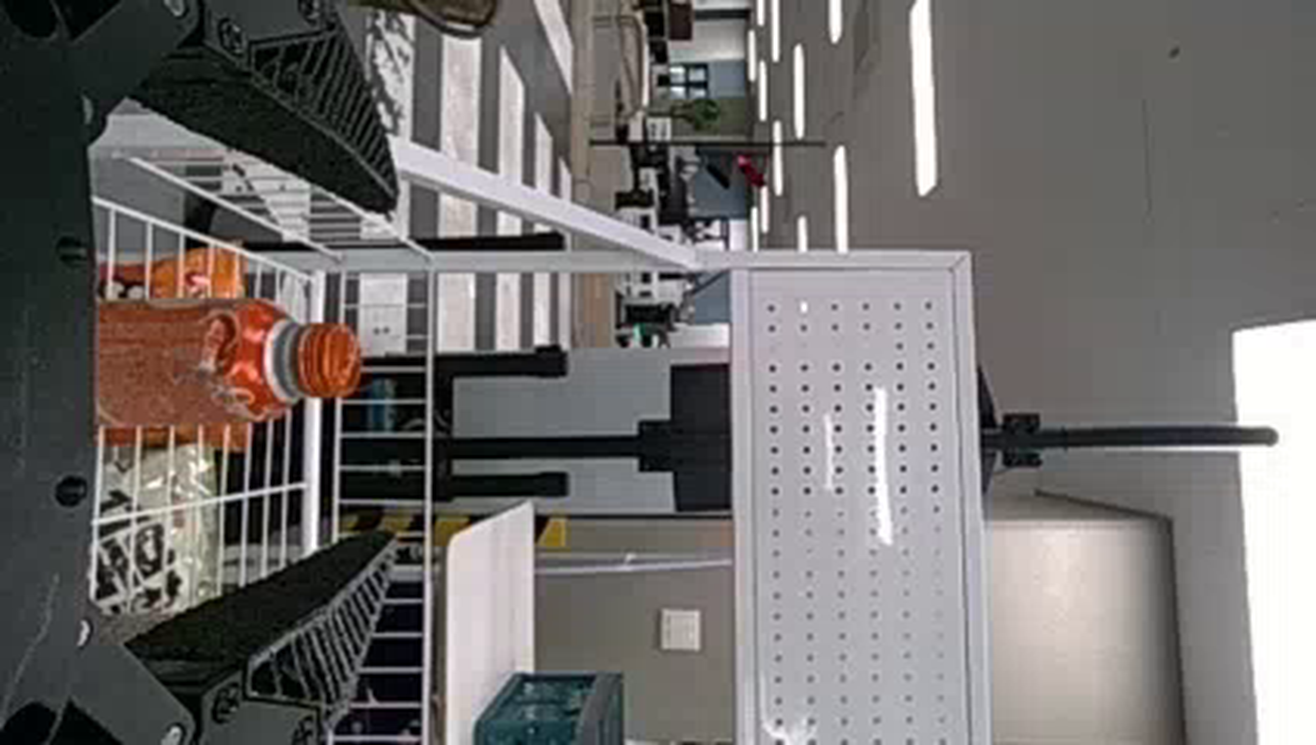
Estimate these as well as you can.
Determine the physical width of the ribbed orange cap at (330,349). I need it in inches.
Around 1.2 inches
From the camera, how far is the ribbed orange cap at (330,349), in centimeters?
Around 33.4 centimeters
